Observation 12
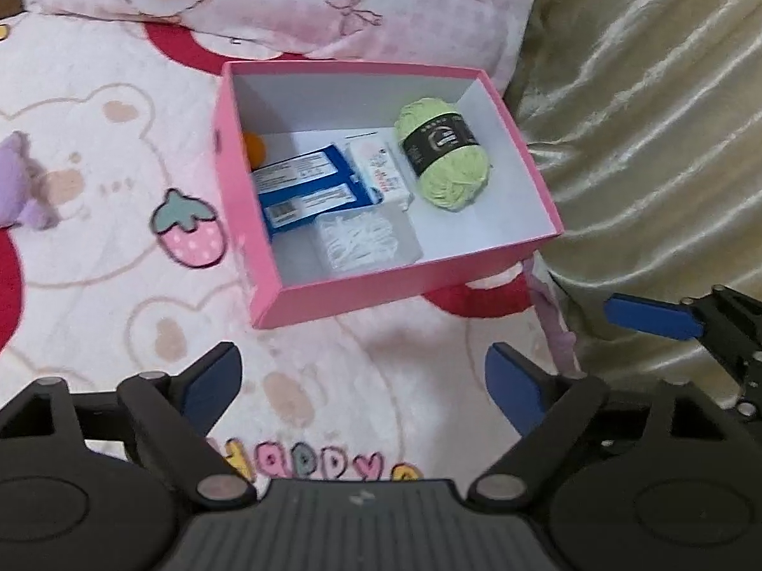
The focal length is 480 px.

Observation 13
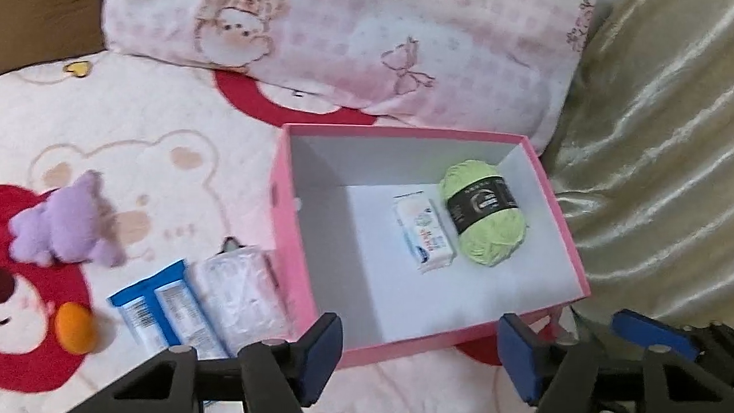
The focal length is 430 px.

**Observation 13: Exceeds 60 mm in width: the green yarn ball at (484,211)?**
yes

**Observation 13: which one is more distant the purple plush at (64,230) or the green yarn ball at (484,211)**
the green yarn ball

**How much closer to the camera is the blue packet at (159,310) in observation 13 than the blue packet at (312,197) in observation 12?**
121 mm

